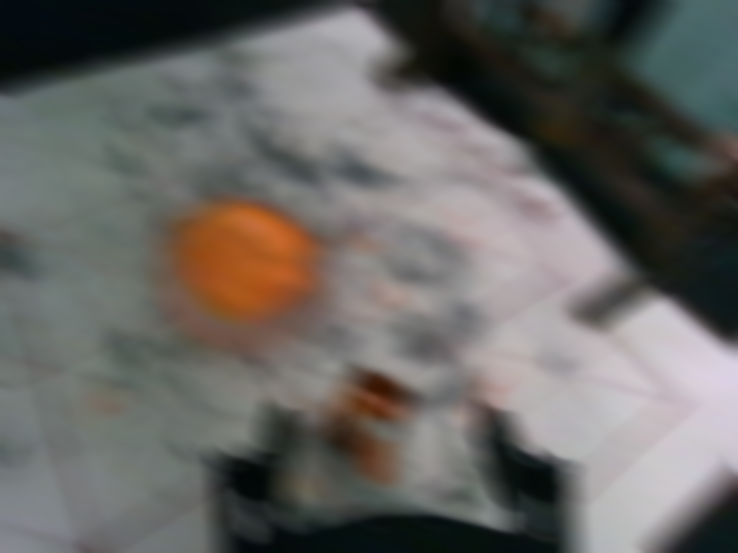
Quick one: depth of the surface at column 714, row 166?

21.8 cm

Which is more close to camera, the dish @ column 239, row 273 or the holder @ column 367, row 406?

The holder

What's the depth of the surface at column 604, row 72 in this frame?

24.0 cm

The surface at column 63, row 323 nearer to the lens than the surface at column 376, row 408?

No

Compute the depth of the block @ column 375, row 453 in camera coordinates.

16.4 cm

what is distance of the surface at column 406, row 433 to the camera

23.7 cm

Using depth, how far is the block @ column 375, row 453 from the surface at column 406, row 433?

7.7 cm

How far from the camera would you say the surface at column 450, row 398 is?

24.8 cm

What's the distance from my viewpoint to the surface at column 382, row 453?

16.5 cm

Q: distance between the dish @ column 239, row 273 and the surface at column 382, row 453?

14.3 cm

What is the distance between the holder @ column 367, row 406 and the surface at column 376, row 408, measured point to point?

0.4 cm

